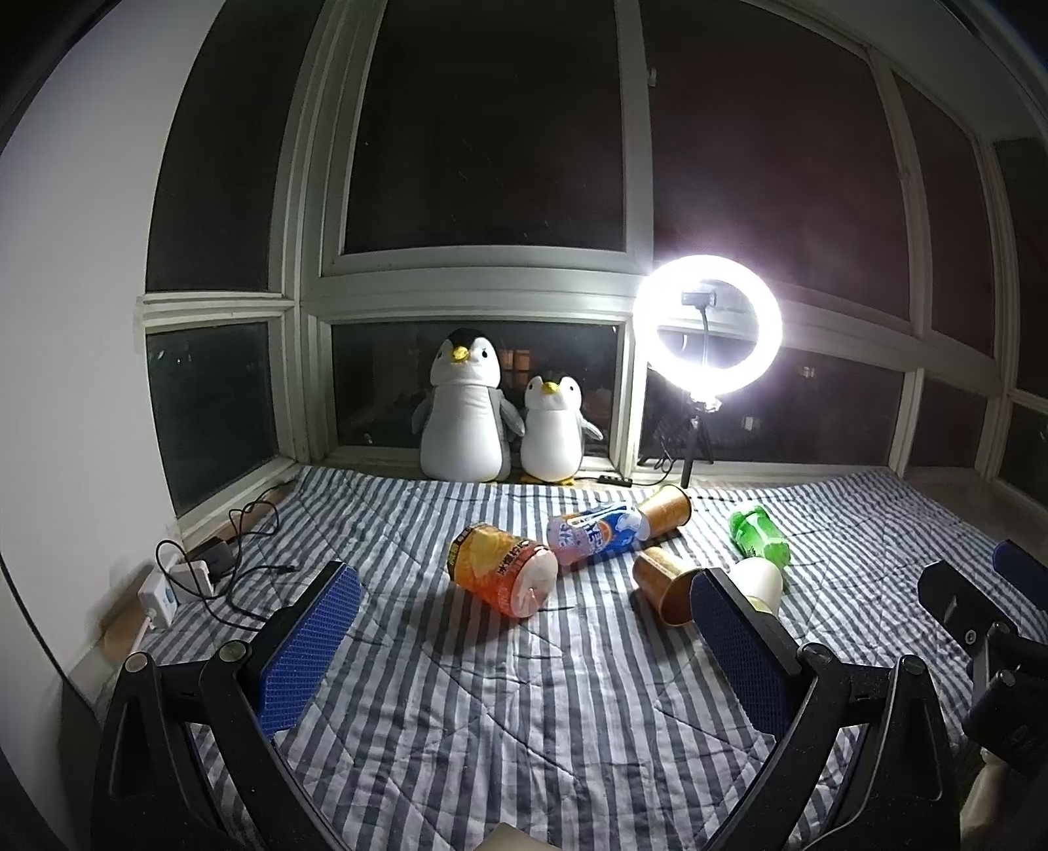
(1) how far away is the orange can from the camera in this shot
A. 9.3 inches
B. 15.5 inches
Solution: B.
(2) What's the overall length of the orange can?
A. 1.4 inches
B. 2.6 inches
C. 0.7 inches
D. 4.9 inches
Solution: D.
